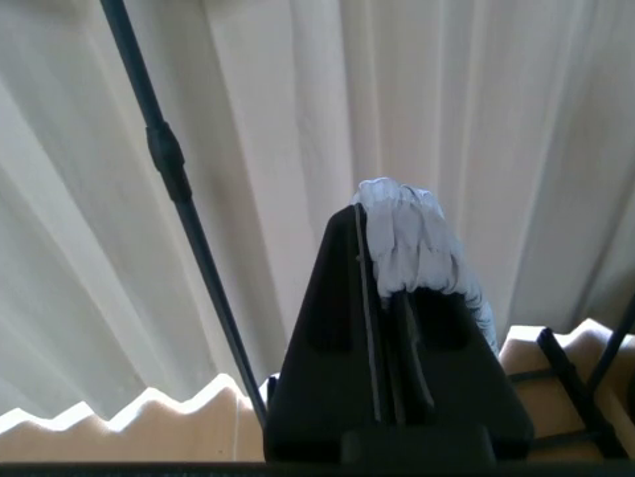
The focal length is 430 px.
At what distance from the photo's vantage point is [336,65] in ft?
2.08

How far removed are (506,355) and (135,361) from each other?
3.154ft

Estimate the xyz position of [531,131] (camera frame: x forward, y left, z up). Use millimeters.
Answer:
(704, -362, 180)

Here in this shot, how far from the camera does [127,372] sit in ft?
3.60

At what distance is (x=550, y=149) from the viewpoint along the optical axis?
722 mm

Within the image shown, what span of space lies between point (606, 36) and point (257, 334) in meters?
0.89

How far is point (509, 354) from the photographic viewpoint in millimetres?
1137

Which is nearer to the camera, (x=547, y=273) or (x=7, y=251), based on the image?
(x=7, y=251)

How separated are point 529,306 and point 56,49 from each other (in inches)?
43.42

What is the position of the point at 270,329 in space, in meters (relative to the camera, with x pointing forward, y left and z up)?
(1.048, 0.111, -0.219)

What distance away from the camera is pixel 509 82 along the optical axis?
2.179 feet

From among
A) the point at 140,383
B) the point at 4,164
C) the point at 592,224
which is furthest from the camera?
the point at 140,383

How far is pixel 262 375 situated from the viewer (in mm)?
1128

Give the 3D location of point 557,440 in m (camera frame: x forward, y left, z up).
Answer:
(0.952, -0.555, -0.467)

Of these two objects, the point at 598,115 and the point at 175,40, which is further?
the point at 598,115

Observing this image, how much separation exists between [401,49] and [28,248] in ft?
2.43

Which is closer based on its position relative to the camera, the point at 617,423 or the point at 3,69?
the point at 3,69

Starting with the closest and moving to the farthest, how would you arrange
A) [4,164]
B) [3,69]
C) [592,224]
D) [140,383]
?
[3,69]
[4,164]
[592,224]
[140,383]

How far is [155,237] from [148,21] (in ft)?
1.30

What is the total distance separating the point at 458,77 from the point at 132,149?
0.54 m

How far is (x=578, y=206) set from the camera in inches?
33.41

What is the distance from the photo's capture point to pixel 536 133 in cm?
70.1

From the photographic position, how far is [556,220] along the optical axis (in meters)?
0.88
